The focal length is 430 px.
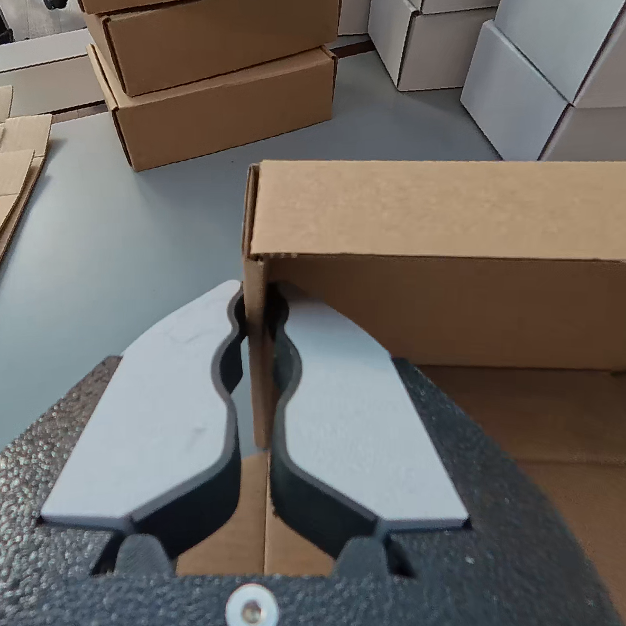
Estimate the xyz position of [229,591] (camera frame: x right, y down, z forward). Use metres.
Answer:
(-0.011, 0.033, 0.049)

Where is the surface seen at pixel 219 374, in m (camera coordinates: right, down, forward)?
(-0.022, 0.014, 0.091)

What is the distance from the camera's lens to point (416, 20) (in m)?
0.311

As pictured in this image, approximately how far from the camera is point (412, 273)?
0.140 meters

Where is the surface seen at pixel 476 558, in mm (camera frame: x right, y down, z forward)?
(21, 34, 61)

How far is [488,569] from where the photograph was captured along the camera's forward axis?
60 mm

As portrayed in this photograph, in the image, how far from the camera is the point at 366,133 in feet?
1.036

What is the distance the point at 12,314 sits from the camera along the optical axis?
0.201 metres

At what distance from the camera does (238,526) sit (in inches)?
5.99

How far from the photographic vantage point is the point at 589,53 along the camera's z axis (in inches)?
8.59

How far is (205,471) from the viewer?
0.067 metres

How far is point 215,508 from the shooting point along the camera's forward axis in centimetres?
6.9
